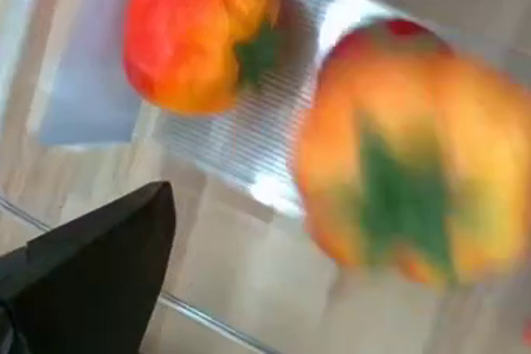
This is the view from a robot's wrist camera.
Horizontal and vertical move so the jaws point at the orange-yellow tomato at (426, 135)?

Right by 2.1 cm, then up by 0.3 cm.

Gripper pointing at the orange-red tomato at (202, 31) with under 3 cm of offset from its axis? Answer yes or no.

No.

Tool tip moves 6 cm along its heading. Still short of the orange-red tomato at (202, 31) afterwards? Answer yes or no.

Yes.

Advance the TCP 4.5 cm along its approach direction: would it remain short of the orange-yellow tomato at (426, 135)? Answer yes or no.

No.

